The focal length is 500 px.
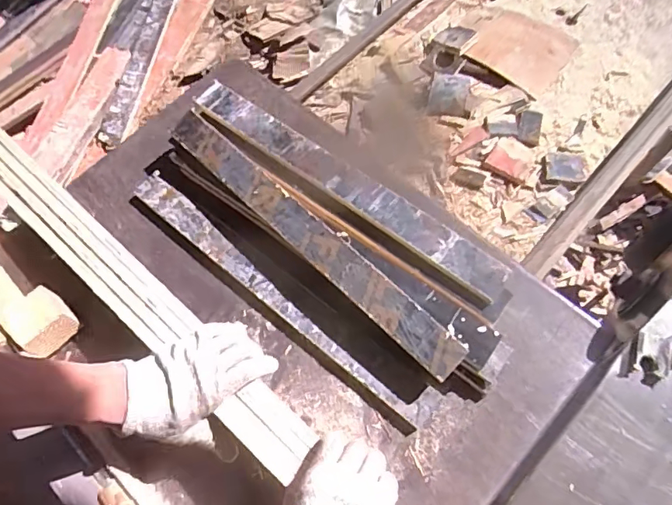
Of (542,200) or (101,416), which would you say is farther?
(542,200)

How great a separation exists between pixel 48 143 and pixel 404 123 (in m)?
1.410

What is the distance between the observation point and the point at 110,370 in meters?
0.508

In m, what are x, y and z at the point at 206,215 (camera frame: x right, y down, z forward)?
(-0.194, -0.055, 0.742)

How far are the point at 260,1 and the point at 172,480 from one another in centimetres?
190.0

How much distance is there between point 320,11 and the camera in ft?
6.068

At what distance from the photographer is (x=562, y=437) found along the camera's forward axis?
0.573 m

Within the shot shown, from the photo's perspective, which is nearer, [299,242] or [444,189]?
[299,242]

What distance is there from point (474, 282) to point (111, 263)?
0.470m

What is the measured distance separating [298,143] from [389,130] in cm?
20.6

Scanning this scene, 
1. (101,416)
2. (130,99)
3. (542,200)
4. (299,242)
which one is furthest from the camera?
(130,99)

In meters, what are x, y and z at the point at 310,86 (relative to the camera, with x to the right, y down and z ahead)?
(-0.047, -0.299, 0.899)

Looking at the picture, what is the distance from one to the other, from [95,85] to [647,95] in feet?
5.857

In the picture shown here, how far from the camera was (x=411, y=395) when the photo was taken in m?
0.594

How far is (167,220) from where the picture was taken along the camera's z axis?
750mm

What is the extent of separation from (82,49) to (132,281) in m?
1.712

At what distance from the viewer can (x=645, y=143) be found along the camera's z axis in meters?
0.770

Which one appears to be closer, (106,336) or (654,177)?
(106,336)

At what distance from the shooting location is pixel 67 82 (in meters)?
1.910

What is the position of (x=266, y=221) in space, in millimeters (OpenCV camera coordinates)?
(-95, -42, 682)

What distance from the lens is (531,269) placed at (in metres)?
0.710

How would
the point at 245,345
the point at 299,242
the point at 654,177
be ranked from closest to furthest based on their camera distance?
the point at 245,345 < the point at 299,242 < the point at 654,177

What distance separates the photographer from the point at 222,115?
77.0 cm
